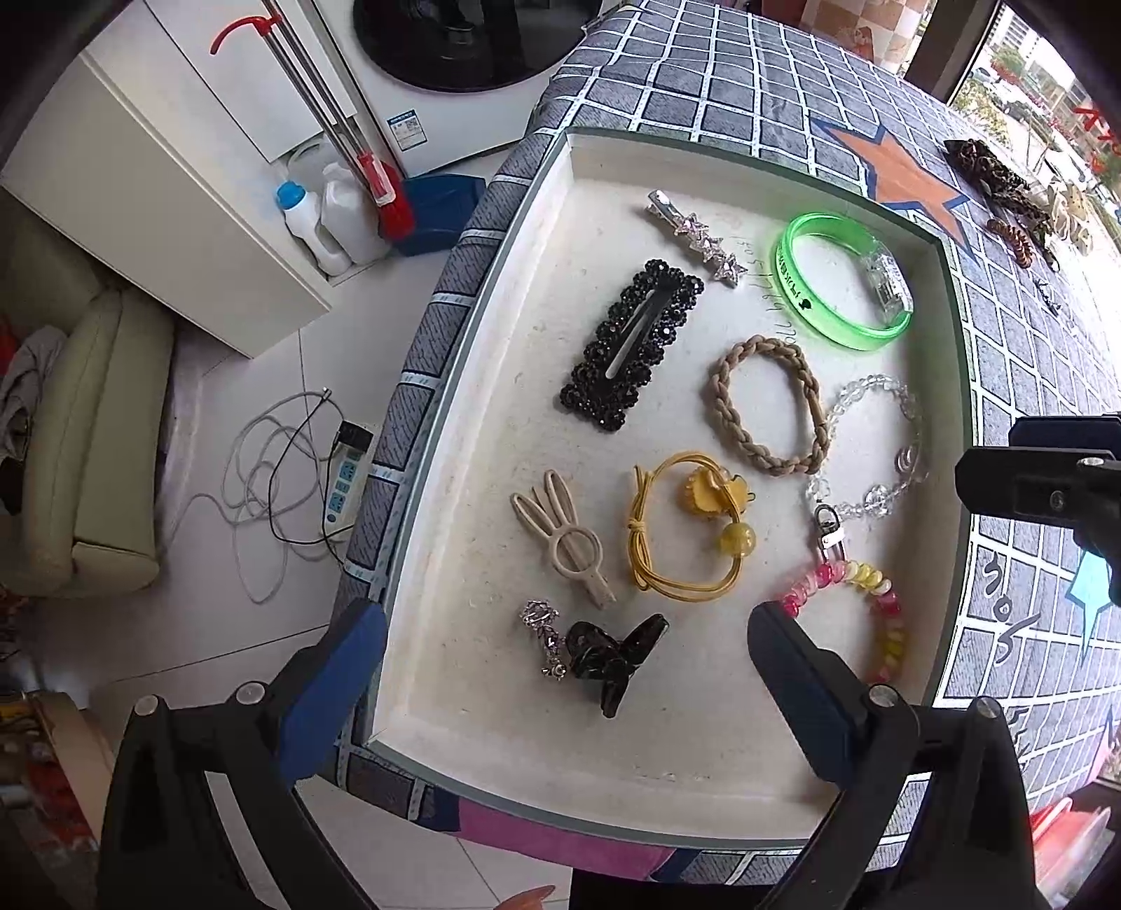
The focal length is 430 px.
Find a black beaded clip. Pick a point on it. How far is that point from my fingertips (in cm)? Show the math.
Where the fingertips would meet: pixel (563, 590), depth ~ 13.1 cm
Black beaded clip: pixel (636, 333), depth ~ 16.8 cm
Ahead = object depth - fingertip depth = 16.8 - 13.1 = 3.7 cm
Right of the fingertips ~ 3.0 cm
Down from the fingertips ~ -9.4 cm
Distance = sqrt(ahead**2 + right**2 + down**2) = sqrt(3.7**2 + 3.0**2 + (-9.4)**2) = 10.5 cm
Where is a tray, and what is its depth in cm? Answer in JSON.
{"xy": [698, 759], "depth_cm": 14.3}
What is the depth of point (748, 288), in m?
0.17
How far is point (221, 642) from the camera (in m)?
0.74
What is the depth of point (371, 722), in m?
0.13
